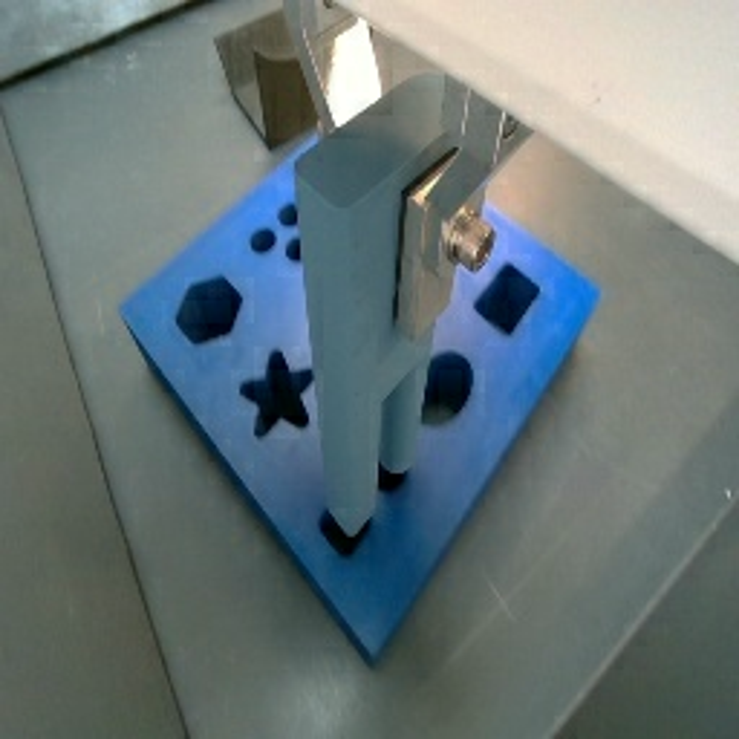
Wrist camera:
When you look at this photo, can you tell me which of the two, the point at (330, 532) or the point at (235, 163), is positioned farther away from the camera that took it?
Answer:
The point at (235, 163).
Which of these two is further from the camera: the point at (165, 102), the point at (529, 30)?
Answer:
The point at (165, 102).
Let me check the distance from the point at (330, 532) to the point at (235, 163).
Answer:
30.0 cm.
